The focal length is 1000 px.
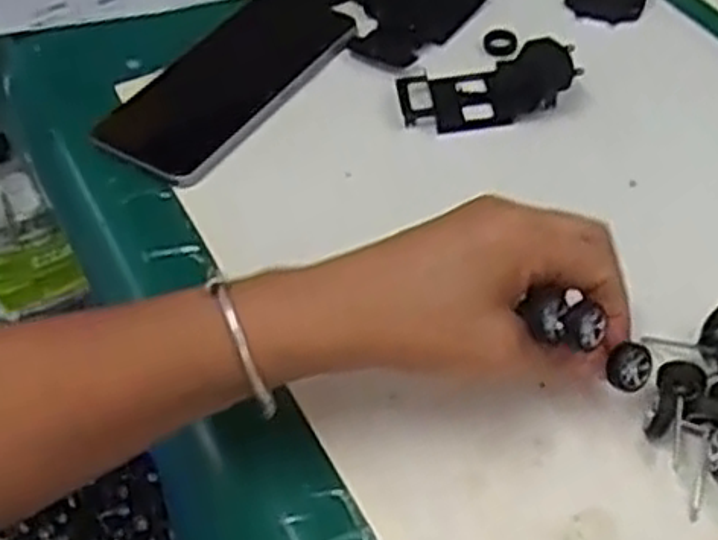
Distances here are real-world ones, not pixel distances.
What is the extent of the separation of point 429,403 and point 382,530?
58 millimetres

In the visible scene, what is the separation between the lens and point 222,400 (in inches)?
15.22

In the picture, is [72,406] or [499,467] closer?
[72,406]

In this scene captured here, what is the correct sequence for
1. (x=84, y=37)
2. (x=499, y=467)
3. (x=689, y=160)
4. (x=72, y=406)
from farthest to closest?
(x=84, y=37), (x=689, y=160), (x=499, y=467), (x=72, y=406)

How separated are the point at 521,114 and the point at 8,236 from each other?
53.7cm

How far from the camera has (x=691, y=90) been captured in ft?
1.71

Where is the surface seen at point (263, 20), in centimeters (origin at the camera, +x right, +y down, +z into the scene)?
(-5.9, -15.5, 61.3)

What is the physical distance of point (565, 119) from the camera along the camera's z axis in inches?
20.74

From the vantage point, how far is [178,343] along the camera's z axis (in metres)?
0.37

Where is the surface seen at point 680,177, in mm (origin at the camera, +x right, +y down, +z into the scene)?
(158, -46, 486)

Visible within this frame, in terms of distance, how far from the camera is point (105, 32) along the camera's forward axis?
2.109ft

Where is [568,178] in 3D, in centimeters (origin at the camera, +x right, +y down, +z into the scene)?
(10.6, -4.6, 49.9)

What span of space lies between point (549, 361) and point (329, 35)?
279 millimetres

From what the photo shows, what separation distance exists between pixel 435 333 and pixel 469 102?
0.20 meters

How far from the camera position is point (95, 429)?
1.212 ft

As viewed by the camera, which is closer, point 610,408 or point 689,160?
point 610,408

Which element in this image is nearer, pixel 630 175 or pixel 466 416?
pixel 466 416

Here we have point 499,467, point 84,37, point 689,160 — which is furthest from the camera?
point 84,37

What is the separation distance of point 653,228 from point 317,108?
19.1 centimetres

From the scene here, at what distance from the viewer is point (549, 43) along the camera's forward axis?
1.800 ft

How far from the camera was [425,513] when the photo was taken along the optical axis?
0.39 metres

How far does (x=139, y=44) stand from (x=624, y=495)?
1.430ft

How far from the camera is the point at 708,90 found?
0.52m
